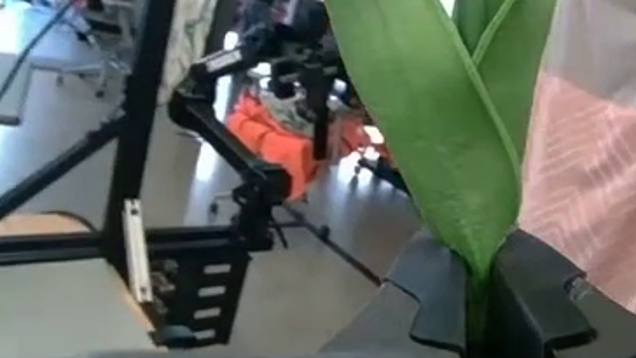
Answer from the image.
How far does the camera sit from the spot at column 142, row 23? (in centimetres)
80.2 centimetres
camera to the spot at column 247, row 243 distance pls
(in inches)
41.4 inches
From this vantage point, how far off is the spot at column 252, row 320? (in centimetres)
241.1 centimetres
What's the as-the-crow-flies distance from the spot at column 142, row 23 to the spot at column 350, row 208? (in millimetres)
3050 millimetres
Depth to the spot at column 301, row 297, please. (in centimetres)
266.3 centimetres
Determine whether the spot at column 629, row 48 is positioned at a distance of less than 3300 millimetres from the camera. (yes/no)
yes
